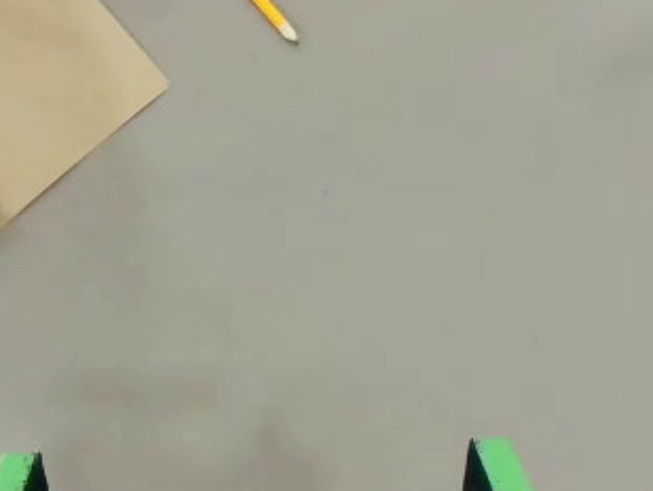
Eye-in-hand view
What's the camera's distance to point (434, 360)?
44.0 centimetres
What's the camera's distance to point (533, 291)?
44.6 centimetres
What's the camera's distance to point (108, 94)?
44.7 centimetres
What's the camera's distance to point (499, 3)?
46.4 centimetres
